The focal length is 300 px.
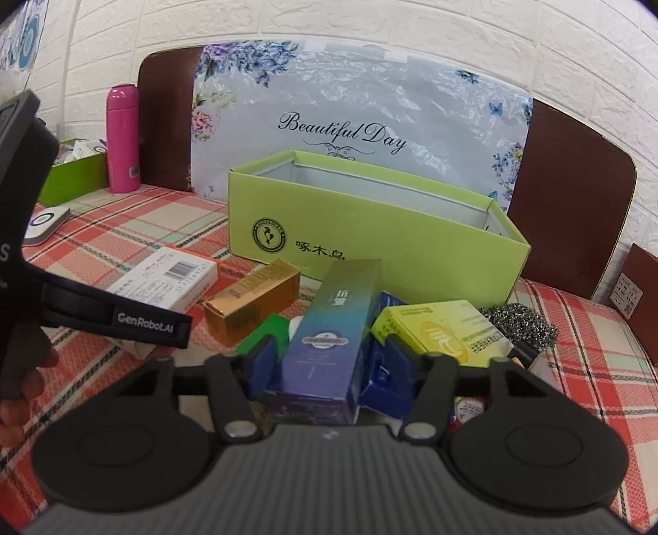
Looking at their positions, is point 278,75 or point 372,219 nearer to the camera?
point 372,219

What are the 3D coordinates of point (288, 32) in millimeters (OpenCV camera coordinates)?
(-60, -338, 345)

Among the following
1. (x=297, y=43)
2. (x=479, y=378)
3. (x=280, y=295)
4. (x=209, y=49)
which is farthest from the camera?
(x=209, y=49)

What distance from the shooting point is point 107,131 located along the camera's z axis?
391mm

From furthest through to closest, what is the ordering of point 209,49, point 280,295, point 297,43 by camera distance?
point 209,49
point 297,43
point 280,295

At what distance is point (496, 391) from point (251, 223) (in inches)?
10.09

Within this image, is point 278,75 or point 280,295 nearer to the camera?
point 280,295

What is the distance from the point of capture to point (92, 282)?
229 millimetres

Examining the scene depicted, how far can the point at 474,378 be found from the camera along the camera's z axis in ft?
0.264

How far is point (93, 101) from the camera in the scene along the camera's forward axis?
47.2cm

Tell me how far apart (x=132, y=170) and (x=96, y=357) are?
0.413 m

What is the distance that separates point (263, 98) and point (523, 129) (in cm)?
35.2

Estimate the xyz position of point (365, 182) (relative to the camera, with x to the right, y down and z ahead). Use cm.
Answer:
(4.7, -10.9, 38.7)

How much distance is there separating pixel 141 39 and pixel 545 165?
0.728 metres

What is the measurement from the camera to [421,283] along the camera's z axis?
261 millimetres

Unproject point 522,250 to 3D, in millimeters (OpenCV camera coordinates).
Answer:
(160, -13, 217)

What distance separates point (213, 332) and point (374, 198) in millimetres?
272

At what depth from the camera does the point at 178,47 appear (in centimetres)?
38.4

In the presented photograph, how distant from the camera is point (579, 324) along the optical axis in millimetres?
280

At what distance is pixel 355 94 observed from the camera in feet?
1.133

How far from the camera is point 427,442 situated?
2.07 inches

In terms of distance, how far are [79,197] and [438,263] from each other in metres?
0.571

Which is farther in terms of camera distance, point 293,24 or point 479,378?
point 293,24
